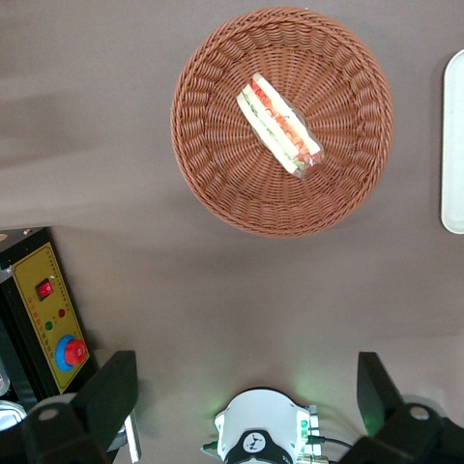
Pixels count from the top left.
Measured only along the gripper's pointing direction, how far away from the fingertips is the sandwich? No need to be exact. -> about 31 cm
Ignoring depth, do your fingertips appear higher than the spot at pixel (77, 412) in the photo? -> yes
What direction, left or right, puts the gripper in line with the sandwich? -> right
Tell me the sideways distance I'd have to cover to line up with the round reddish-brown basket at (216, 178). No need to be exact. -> 8 cm to the left
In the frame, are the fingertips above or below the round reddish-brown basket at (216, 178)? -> below
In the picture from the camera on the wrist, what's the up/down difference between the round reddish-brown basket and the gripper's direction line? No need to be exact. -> 7 cm up
